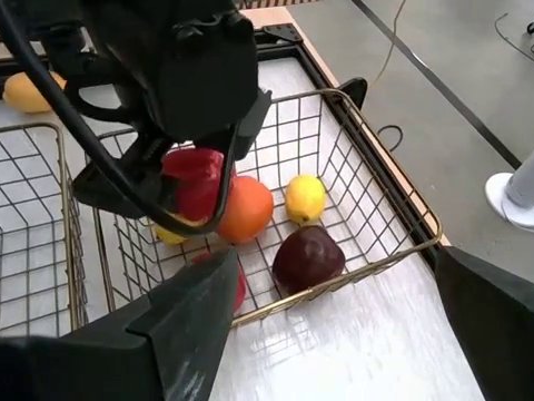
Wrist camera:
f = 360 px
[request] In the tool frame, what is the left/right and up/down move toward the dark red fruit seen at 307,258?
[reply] It's 0.9cm to the left and 12.4cm down.
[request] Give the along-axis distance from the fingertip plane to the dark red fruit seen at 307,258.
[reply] 22.7cm.
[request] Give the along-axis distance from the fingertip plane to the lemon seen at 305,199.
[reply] 31.2cm.
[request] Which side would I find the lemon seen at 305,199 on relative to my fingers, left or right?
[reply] Left, as far as I can tell.
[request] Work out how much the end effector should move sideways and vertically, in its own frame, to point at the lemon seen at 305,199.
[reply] It's 1.2cm to the left and 9.2cm down.
